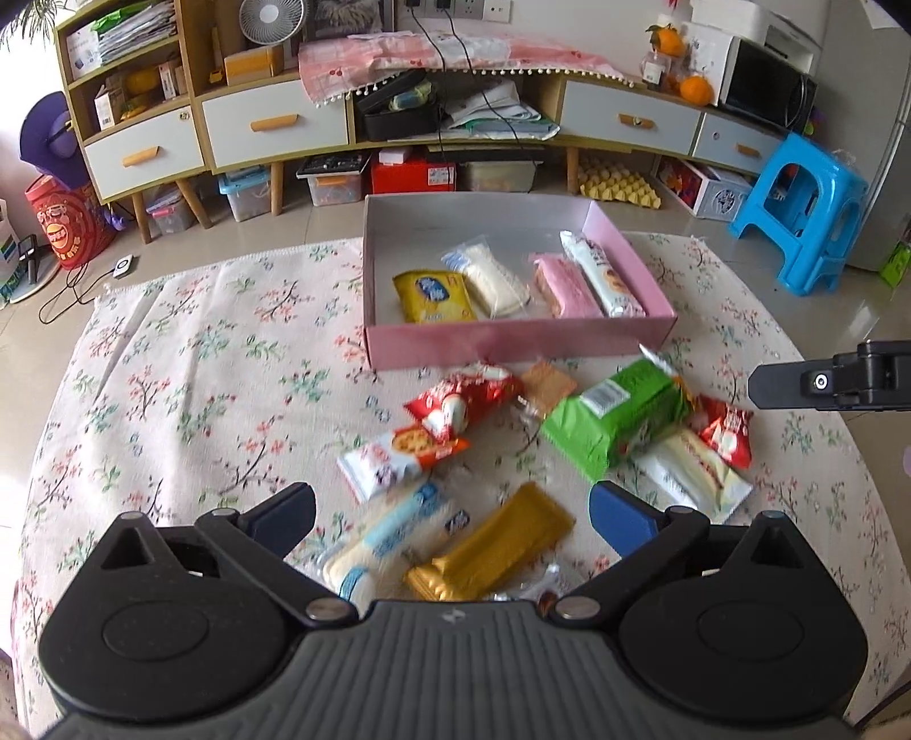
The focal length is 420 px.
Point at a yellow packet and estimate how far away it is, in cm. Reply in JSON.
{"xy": [434, 296], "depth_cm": 32.7}
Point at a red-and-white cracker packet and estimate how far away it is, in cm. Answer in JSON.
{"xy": [472, 391], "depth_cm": 27.0}
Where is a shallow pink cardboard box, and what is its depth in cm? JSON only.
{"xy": [409, 229], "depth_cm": 42.1}
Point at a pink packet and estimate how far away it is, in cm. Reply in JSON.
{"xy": [561, 283], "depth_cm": 34.3}
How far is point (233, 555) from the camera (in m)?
0.072
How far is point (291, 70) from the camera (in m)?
0.747
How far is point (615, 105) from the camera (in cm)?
89.3
